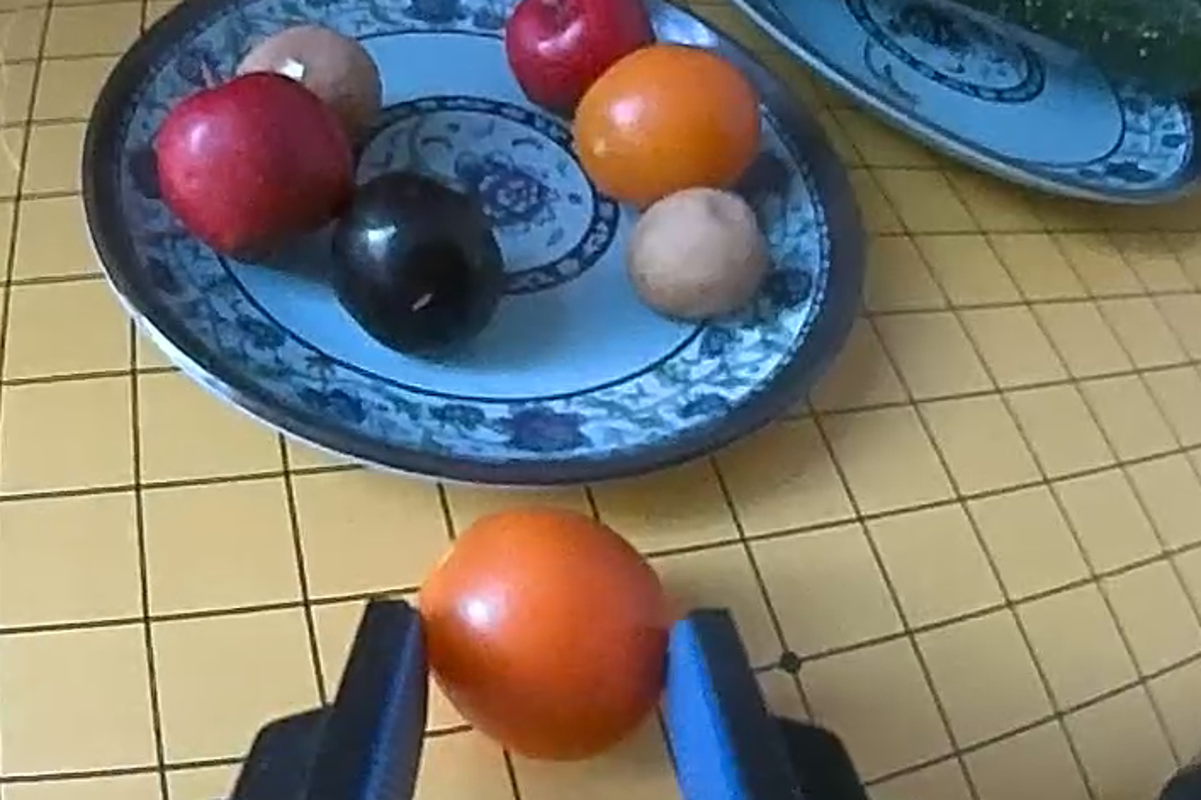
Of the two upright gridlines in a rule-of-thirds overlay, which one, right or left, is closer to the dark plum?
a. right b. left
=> b
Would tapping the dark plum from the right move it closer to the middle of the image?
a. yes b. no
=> b
